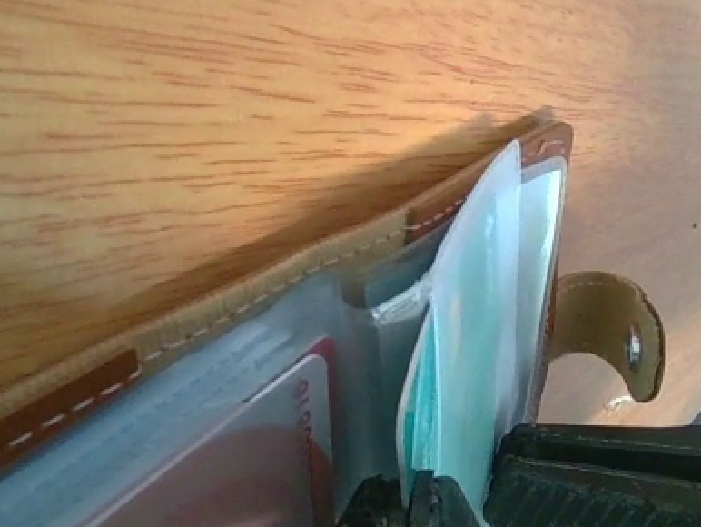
what depth is the point at (629,6) at
[centimeters] A rough figure will do. Return JSON.
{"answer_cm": 16}
what depth is the point at (78,200) at
[centimeters] A rough figure will do. Return JSON.
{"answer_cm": 7}
what depth is the point at (284,215) at
[centimeters] A rough figure will do. Return JSON.
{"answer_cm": 9}
what depth is the point at (375,435) at
[centimeters] A rough figure will do. Return JSON.
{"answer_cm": 10}
